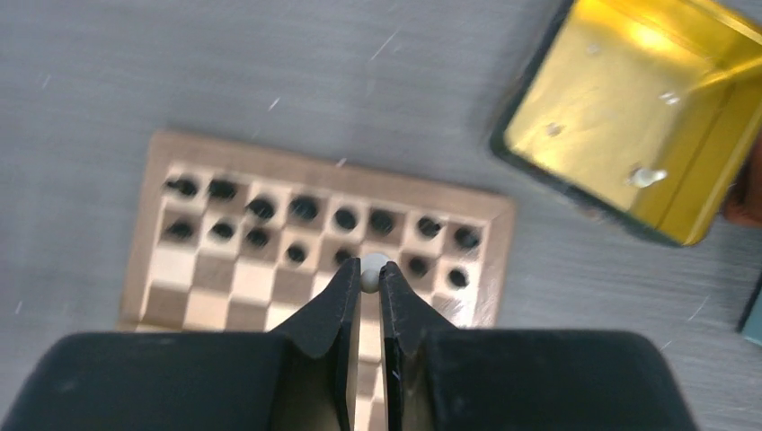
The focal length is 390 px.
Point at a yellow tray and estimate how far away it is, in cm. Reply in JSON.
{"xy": [633, 118], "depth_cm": 33.1}
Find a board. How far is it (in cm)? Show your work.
Position in the image: (258, 215)
Opposite edges: (136, 228), (502, 289)
Span in the image = sqrt((502 - 136)^2 + (289 - 228)^2) = 371 px
Actual span: about 28.5 cm
Depth = focal length * actual span / span in the image = 390 * 28.5 / 371 = 30.0 cm
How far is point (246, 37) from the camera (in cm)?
31.9
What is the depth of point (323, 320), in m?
0.086
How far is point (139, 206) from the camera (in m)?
0.292
